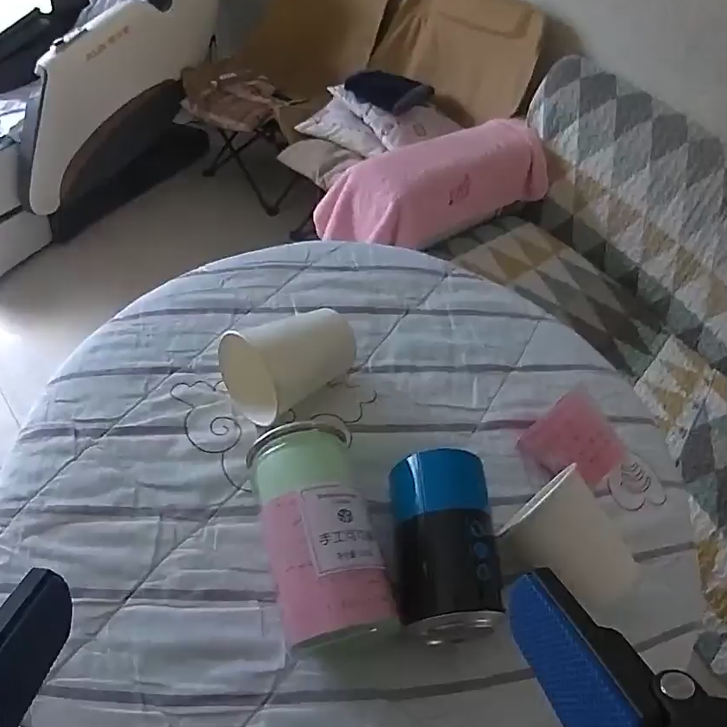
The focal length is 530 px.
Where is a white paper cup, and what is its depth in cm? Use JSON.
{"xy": [281, 363], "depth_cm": 36.1}
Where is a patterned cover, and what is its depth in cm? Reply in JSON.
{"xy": [665, 223], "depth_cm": 94.6}
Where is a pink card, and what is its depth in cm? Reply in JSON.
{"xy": [573, 433], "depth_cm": 34.8}
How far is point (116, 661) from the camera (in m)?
0.295
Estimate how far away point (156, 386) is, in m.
0.421
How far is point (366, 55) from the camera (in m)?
1.461
